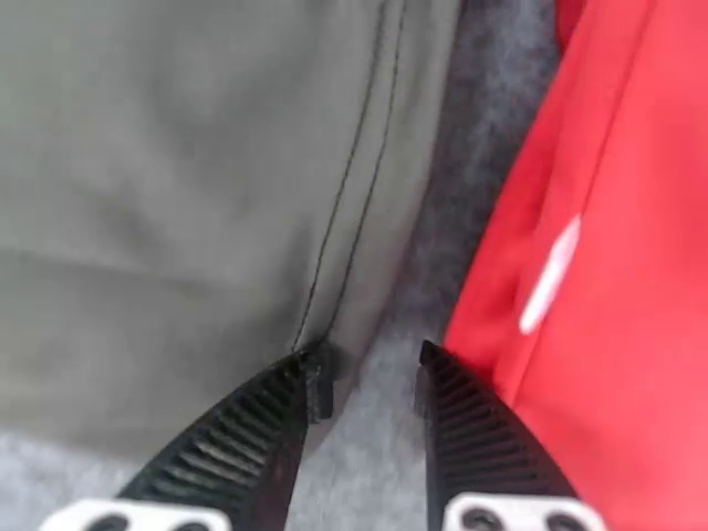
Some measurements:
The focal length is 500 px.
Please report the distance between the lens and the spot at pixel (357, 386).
0.139 m

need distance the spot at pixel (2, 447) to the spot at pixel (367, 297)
0.117 m

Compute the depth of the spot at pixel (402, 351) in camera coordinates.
0.135 m

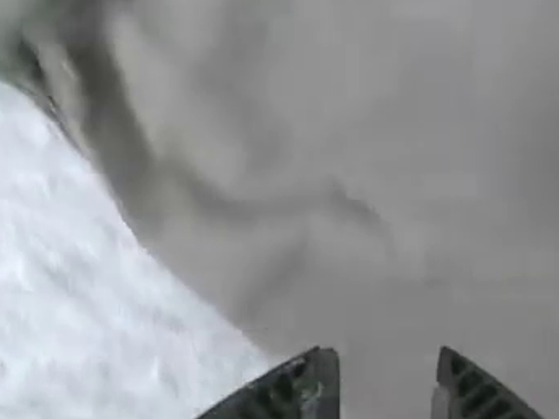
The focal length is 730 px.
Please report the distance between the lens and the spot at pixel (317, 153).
0.187 m

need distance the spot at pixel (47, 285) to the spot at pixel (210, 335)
0.046 m

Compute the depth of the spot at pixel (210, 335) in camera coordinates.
0.213 m

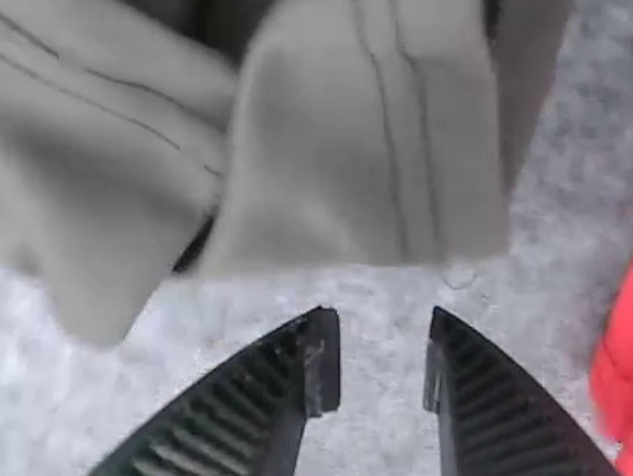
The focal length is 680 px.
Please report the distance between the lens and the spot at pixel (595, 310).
0.150 m

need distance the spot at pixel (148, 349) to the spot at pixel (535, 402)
0.106 m

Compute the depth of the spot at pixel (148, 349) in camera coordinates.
0.177 m

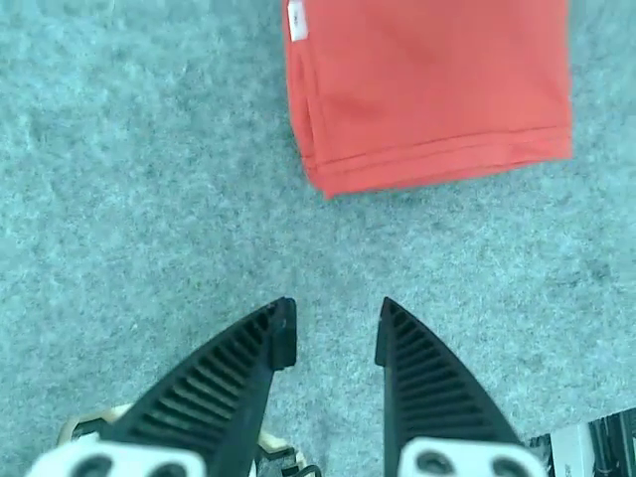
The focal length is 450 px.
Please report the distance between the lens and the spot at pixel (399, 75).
0.216 m

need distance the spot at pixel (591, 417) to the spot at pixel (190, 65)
0.329 m

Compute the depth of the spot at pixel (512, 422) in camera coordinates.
0.291 m

